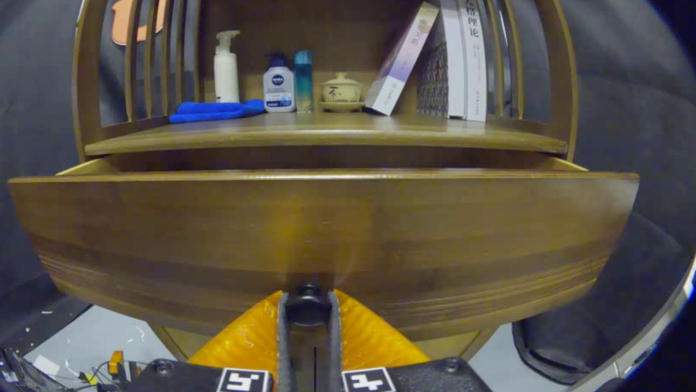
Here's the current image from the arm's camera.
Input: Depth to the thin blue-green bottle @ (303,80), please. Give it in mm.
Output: 473 mm.
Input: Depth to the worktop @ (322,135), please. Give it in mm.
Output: 215 mm.
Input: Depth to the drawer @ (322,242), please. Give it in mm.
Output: 125 mm.
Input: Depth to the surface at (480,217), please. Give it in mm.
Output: 126 mm.
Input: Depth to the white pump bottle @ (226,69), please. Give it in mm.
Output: 422 mm.
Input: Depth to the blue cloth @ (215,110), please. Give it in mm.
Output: 387 mm.
